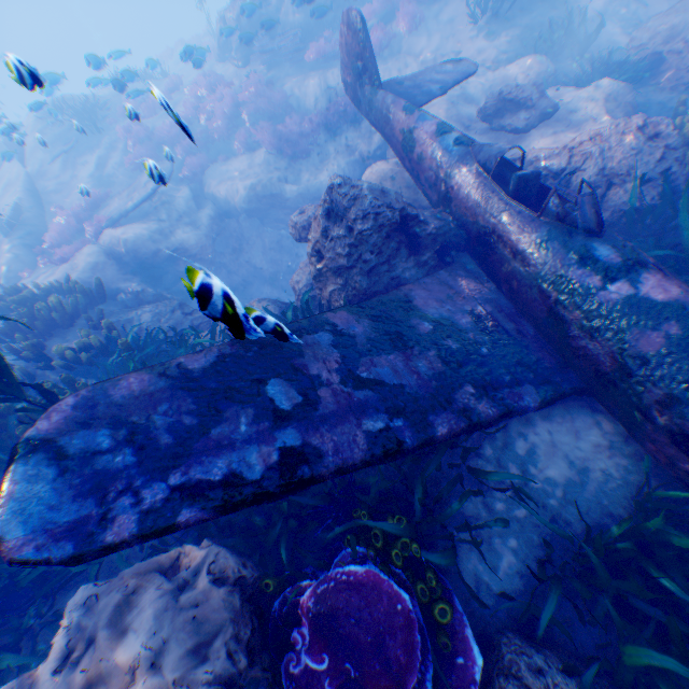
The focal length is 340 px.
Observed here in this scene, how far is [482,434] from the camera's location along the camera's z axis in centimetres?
450

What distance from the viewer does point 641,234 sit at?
5914 millimetres

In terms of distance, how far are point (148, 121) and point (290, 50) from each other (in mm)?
8053

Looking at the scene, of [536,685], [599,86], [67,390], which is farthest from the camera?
[599,86]

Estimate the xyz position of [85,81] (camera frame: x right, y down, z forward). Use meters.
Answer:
(-50.92, -51.77, 67.75)

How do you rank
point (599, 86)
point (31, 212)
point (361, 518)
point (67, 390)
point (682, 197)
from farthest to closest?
point (31, 212), point (599, 86), point (67, 390), point (682, 197), point (361, 518)

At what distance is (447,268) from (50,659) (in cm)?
673

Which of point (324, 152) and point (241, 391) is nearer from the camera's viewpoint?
point (241, 391)

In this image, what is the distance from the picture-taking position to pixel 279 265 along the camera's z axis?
16.4 meters

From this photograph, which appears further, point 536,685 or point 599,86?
point 599,86

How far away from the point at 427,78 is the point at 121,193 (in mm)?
12446

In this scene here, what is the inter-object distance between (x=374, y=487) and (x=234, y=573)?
175 centimetres

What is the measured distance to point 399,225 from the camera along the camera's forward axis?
17.6 ft

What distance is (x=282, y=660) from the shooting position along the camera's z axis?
3.09 metres

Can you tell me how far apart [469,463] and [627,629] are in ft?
6.13

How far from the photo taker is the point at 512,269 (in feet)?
16.3

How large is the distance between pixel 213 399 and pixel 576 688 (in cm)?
411

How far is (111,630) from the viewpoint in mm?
3092

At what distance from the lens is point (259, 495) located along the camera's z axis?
2910 millimetres

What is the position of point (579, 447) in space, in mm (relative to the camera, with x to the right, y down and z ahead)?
(2833, 1238, 4148)

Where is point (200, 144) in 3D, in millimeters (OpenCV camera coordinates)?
(-6652, -9243, 15945)

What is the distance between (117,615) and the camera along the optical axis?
3.16 m

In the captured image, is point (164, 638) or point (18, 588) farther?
point (18, 588)
